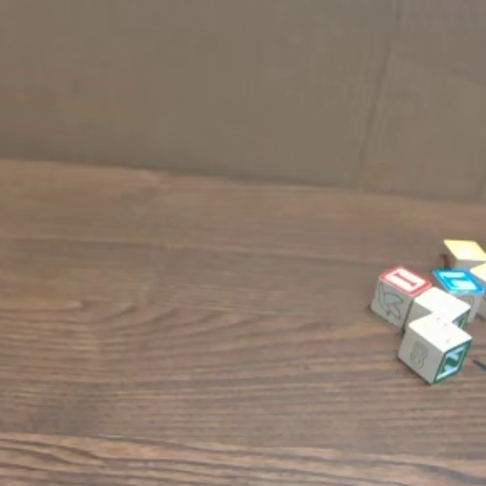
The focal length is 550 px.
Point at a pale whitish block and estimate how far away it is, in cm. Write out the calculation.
Position in the image: (436, 342)
Edges: (406, 335), (462, 363)
Size in pixels = √((462 − 406)² + (363 − 335)²) = 63 px
Real size ≈ 4.0 cm
Depth = focal length × real size ÷ size in pixels = 550 × 4.0 ÷ 63 = 34.9 cm
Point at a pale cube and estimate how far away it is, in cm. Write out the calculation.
Position in the image: (402, 285)
Edges: (381, 317), (411, 273)
Size in pixels = √((411 − 381)² + (317 − 273)²) = 53 px
Real size ≈ 4.0 cm
Depth = focal length × real size ÷ size in pixels = 550 × 4.0 ÷ 53 = 41.5 cm
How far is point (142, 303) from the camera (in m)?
0.403
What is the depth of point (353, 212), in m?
0.575
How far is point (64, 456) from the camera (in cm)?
28.3
